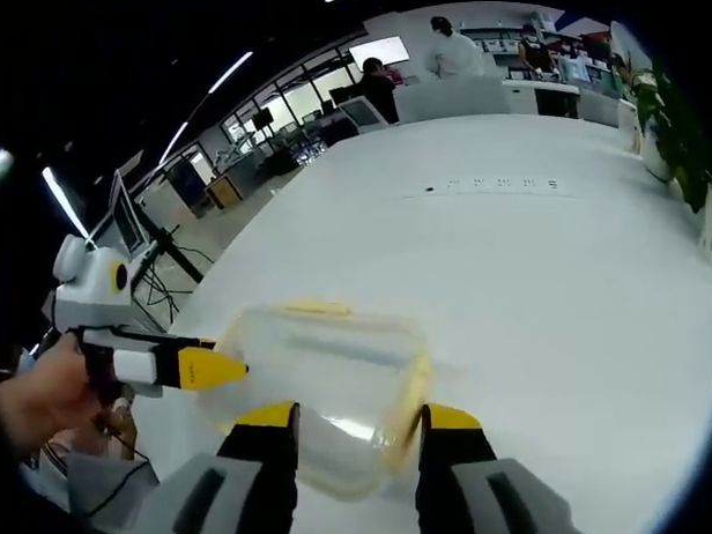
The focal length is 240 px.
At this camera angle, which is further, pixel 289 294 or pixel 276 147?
pixel 276 147

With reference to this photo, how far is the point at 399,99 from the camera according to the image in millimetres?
805

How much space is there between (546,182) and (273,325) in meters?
0.424

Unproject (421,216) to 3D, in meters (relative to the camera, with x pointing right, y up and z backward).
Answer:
(0.092, 0.072, -0.331)

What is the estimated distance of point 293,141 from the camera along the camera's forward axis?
15.491 ft

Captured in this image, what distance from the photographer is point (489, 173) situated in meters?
0.353

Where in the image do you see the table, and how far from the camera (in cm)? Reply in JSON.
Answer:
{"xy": [527, 258], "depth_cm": 21.0}

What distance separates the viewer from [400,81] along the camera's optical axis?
2142 mm

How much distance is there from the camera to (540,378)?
0.130 meters

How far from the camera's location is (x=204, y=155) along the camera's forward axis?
498.2 centimetres

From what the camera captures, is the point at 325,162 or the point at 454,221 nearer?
the point at 454,221

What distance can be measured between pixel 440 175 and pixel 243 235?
0.498 meters

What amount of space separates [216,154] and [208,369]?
6.222 metres

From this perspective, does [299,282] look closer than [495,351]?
No

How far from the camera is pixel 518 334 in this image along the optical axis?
0.535 ft

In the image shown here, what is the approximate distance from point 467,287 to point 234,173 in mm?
5209

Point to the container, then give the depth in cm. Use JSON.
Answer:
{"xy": [331, 373], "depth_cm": 15.4}

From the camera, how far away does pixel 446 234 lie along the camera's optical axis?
28.5 centimetres

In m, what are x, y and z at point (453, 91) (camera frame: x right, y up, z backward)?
(0.358, 0.666, -0.683)
